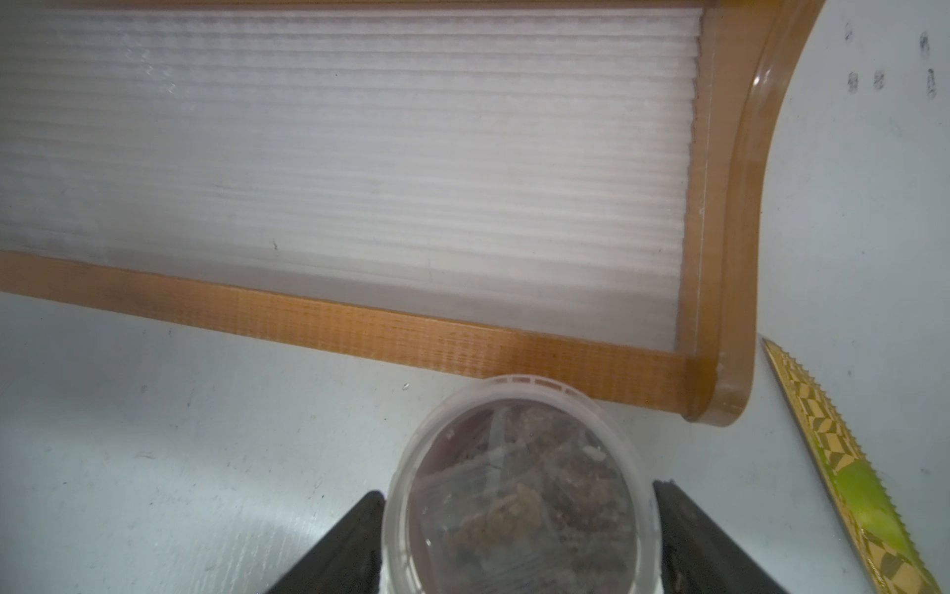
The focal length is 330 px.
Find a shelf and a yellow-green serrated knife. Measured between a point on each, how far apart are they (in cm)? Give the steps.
Shelf: pixel (360, 329), depth ≈ 15.0 cm
Yellow-green serrated knife: pixel (847, 473), depth ≈ 13.2 cm
Gap in the image plane ≈ 20.9 cm
Depth gap = 15.0 − 13.2 = 1.8 cm
Distance = √(gap in the image plane² + depth gap²) = √(20.9² + 1.8²) = 21.0 cm
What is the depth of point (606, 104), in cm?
17.1
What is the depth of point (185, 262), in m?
0.186
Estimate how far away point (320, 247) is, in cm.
17.7
